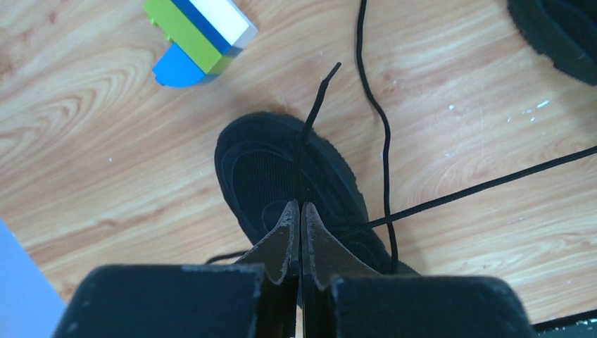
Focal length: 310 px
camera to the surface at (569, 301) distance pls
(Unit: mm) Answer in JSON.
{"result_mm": 288}
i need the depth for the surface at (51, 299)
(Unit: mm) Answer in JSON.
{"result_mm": 348}
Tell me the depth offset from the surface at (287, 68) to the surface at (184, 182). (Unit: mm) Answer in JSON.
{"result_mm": 39}
